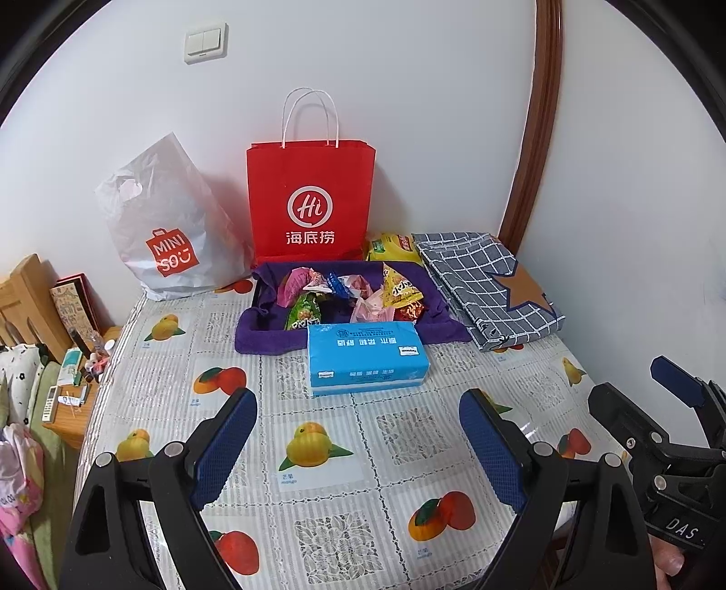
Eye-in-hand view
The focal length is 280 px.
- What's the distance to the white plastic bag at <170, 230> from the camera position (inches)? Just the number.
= 15.5
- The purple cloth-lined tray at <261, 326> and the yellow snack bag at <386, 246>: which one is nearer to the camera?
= purple cloth-lined tray
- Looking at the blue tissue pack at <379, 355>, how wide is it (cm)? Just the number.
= 9.3
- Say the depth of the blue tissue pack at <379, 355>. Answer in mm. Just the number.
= 355
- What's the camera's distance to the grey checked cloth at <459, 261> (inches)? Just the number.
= 24.7
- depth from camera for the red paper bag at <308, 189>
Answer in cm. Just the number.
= 46.7
